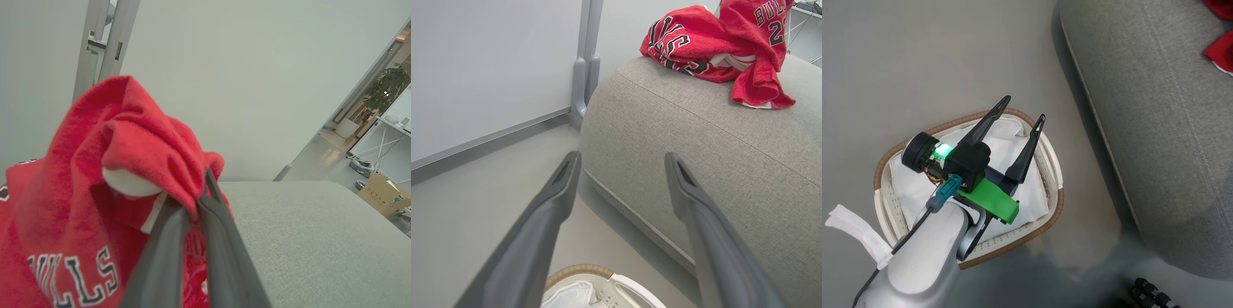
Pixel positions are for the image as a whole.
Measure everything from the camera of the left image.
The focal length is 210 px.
**Please tell me the depth of pixel (251, 105) as seen from the camera.**
approx. 69.2 cm

**From the camera, how far is pixel (367, 159)?**
approx. 320.6 cm

**Give me the depth of pixel (58, 110).**
approx. 41.1 cm

**What's the z-distance of pixel (360, 76) from the camera?**
approx. 89.1 cm

**Measure the straight-line distance from pixel (409, 112) to pixel (58, 110).**
approx. 388.1 cm

**How much distance separates the camera from pixel (409, 112)?**
approx. 286.0 cm

